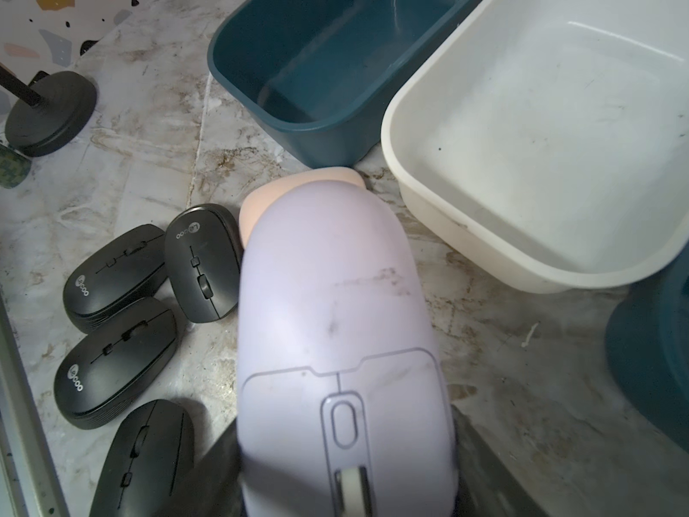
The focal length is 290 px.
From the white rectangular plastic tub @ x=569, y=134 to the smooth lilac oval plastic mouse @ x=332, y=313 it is 9.7 inches.
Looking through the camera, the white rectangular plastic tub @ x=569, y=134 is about 8.5 inches away.
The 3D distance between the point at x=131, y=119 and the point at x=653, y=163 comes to 19.3 inches.
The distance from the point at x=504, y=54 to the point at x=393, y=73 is 4.9 inches.
